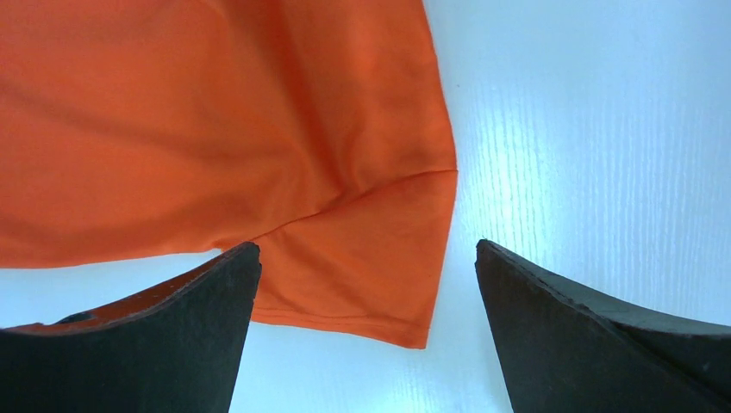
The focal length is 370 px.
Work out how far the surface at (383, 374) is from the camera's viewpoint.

11.5in.

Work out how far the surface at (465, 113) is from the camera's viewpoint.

9.5in.

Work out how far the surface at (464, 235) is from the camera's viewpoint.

10.3in.

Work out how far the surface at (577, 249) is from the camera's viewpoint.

10.0in.

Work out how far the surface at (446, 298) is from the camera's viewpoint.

10.7in.

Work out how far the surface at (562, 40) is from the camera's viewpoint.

8.9in.

